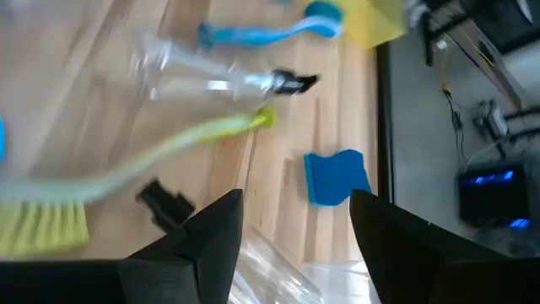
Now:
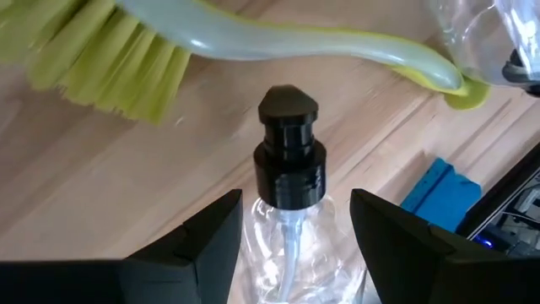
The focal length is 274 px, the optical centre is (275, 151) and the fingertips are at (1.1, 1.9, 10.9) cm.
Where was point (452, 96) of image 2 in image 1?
[264, 123]
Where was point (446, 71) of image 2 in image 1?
[236, 118]
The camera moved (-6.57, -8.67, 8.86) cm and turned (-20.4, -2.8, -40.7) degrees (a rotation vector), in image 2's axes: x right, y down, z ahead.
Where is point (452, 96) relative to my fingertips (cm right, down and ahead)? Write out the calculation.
Match in image 1: (264, 123)
Lens distortion: small
Corrected for the turn = (264, 123) rotated by (20.4, 2.8, 40.7) degrees = (335, 29)
Disparity in x = 335 - 452 = -117 px
Pixels from centre = 335 - 275 = 60 px
Depth = (focal length * move right - pixels from centre * move ahead) / disparity = (274 * (-6.57) - 60 * 8.86) / (-117) = (-1800.18 - 531.6) / (-117) = -2331.78 / (-117) = 19.9 cm
Right of the camera = (x - centre x) * depth / focal length = (452 - 275) * 19.9 / 274 = 12.9 cm
Down from the camera = (y - centre y) * depth / focal length = (96 - 151) * 19.9 / 274 = -4.0 cm
Offset = (right, down, depth) - fingertips = (12.9, -4.0, 19.9) - (1.1, 1.9, 10.9) = (11.8, -5.9, 9.0) cm
Between the fingers? no
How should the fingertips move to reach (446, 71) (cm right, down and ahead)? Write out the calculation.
Match in image 1: (236, 118)
Lens distortion: small
Corrected for the turn = (236, 118) rotated by (20.4, 2.8, 40.7) degrees = (316, 3)
Disparity in x = 316 - 446 = -130 px
Pixels from centre = 316 - 275 = 41 px
Depth = (focal length * move right - pixels from centre * move ahead) / disparity = (274 * (-6.57) - 41 * 8.86) / (-130) = (-1800.18 - 363.26) / (-130) = -2163.44 / (-130) = 16.6 cm
Right of the camera = (x - centre x) * depth / focal length = (446 - 275) * 16.6 / 274 = 10.4 cm
Down from the camera = (y - centre y) * depth / focal length = (71 - 151) * 16.6 / 274 = -4.8 cm
Offset = (right, down, depth) - fingertips = (10.4, -4.8, 16.6) - (1.1, 1.9, 10.9) = (9.3, -6.7, 5.7) cm
Between the fingers? no
